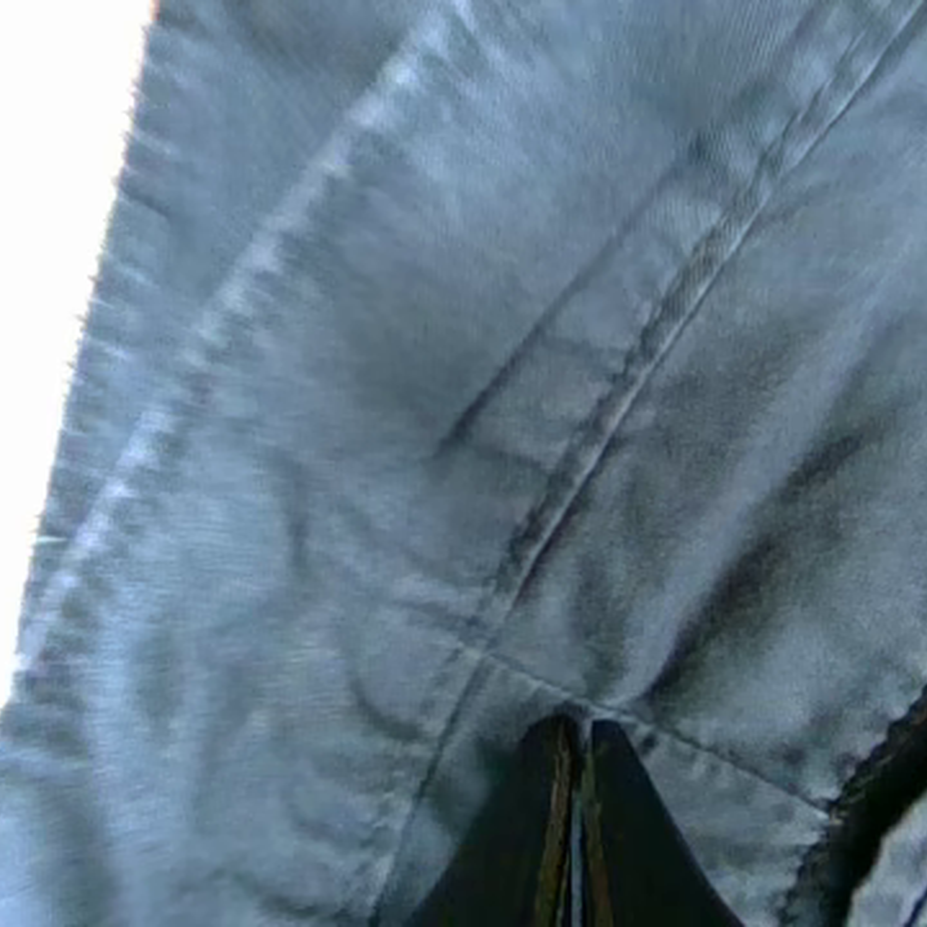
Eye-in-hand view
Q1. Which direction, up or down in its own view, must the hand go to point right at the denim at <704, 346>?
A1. up

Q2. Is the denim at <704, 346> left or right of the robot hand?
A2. right

